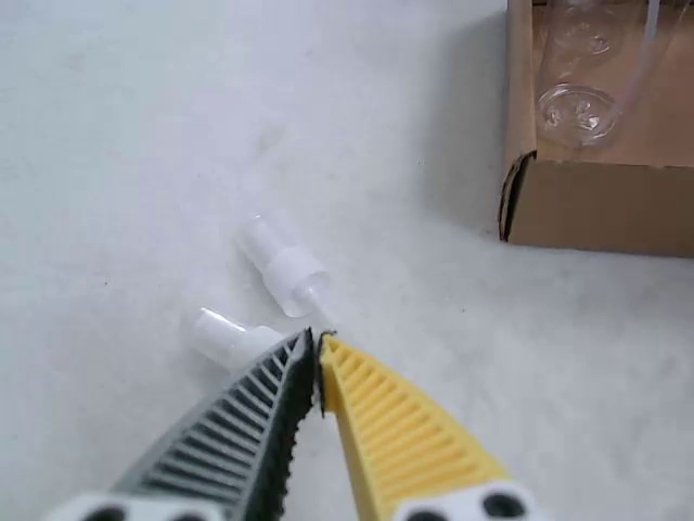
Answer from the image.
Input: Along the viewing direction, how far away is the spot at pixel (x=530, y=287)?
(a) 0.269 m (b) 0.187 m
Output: b
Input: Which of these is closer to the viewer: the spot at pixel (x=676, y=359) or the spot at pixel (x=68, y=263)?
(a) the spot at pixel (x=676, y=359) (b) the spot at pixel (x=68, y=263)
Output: a
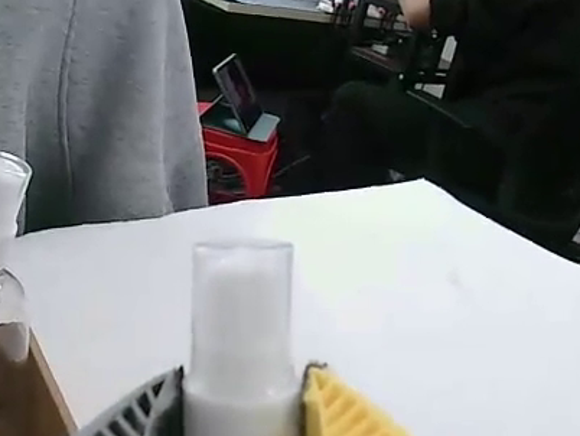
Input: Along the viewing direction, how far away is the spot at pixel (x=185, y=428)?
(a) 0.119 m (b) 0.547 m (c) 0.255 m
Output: a
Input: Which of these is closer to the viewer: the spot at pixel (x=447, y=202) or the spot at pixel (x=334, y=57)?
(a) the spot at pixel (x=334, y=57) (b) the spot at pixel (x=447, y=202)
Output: b
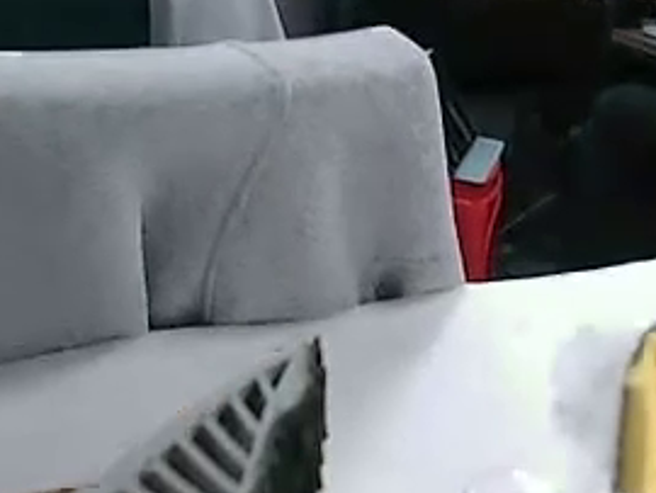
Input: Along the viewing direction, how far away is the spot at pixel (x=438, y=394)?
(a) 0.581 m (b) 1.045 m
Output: a
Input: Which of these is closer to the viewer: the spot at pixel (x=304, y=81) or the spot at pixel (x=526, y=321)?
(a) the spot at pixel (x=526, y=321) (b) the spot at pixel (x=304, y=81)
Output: b
